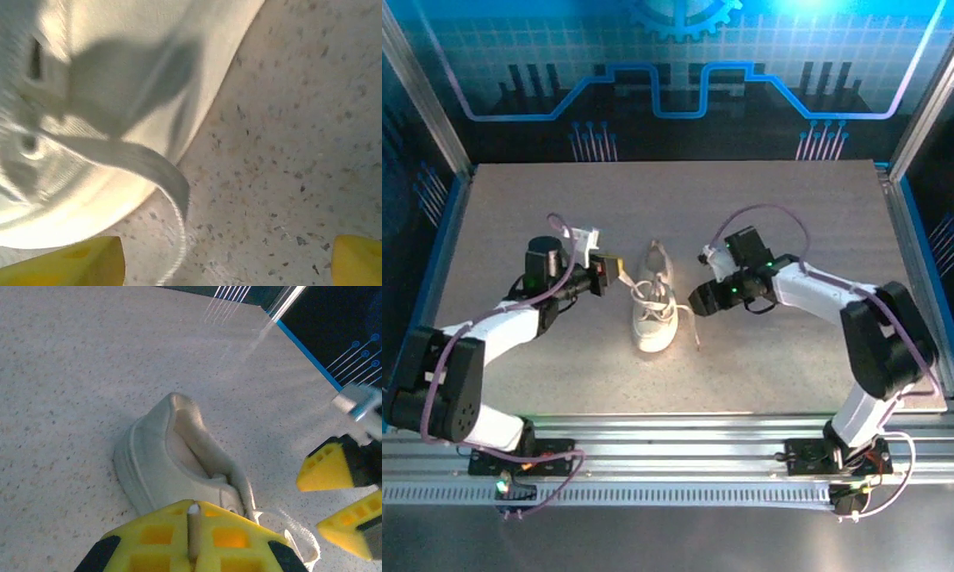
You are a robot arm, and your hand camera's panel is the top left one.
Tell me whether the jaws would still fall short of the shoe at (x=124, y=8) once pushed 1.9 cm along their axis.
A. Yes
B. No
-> A. Yes
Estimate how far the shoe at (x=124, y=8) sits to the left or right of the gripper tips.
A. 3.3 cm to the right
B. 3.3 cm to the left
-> B. 3.3 cm to the left
